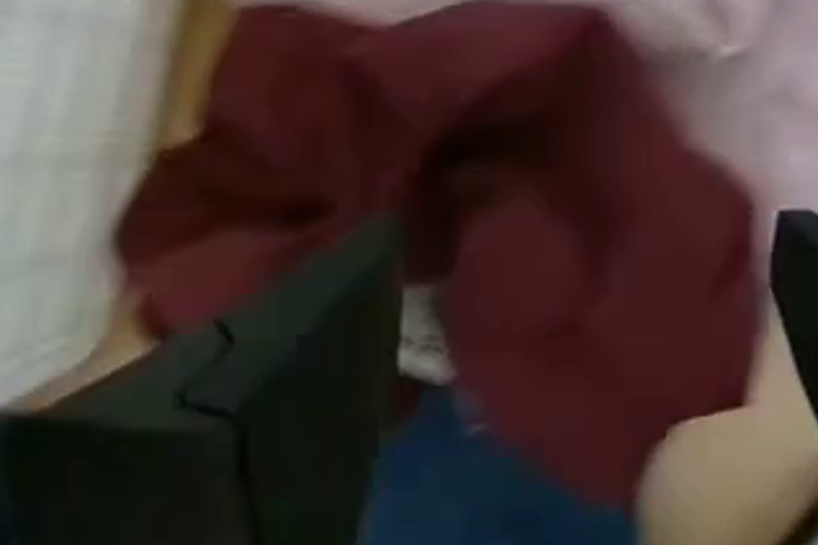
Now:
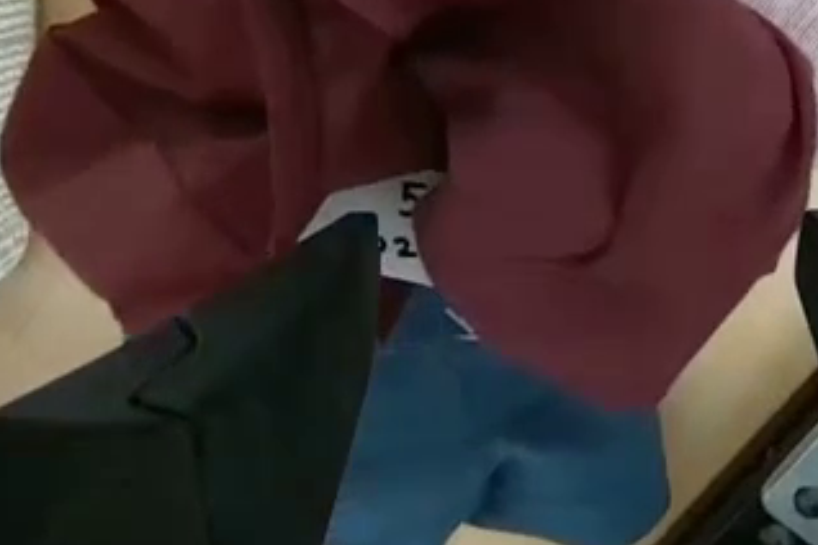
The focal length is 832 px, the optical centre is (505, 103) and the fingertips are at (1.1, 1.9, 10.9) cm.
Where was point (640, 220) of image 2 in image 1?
[612, 290]
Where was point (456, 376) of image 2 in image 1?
[460, 479]
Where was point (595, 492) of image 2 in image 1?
out of view
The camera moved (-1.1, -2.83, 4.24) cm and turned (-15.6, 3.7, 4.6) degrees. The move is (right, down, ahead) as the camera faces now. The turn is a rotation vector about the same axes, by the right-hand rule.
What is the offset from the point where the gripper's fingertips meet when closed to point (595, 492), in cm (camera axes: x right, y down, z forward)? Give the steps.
Same point in image 1: out of view, so can't triangulate
Depth by eye: about 23.2 cm
Right of the camera = (x - centre x) * depth / focal length = (595 - 505) * 23.2 / 832 = 2.5 cm
Down from the camera = (y - centre y) * depth / focal length = (492 - 103) * 23.2 / 832 = 10.8 cm
Offset = (right, down, depth) - fingertips = (2.5, 10.8, 23.2) - (1.1, 1.9, 10.9) = (1.4, 8.9, 12.3) cm
Between the fingers? no
